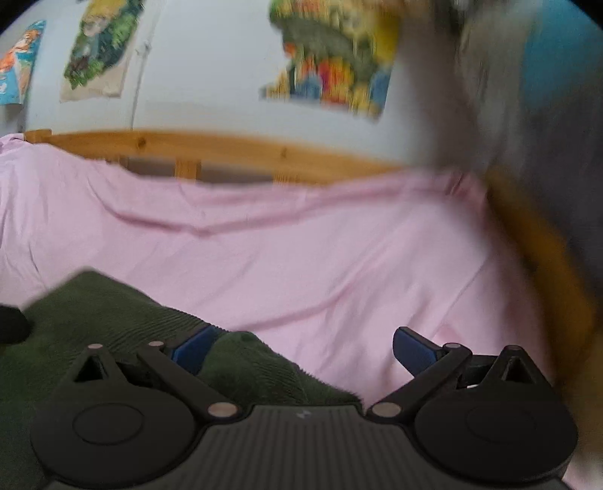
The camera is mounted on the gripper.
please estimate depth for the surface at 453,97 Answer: Approximately 435 mm.
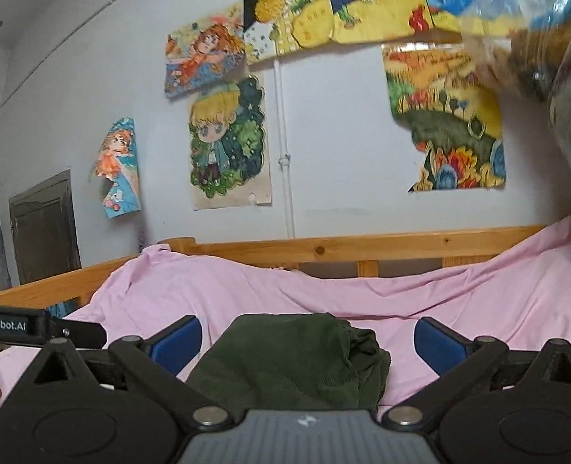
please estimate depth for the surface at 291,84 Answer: Approximately 806 mm.
